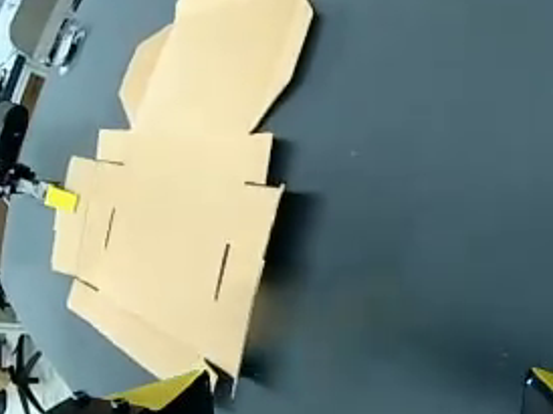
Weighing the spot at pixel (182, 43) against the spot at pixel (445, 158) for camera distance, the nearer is the spot at pixel (445, 158).
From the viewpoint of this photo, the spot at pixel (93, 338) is 441mm away.
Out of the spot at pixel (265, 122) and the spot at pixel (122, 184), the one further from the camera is the spot at pixel (122, 184).
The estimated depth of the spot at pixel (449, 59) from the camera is 246mm.
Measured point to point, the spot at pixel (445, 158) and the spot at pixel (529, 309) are 101mm apart.
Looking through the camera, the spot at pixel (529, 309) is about 187mm away.
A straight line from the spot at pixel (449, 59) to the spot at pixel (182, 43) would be 302mm long.
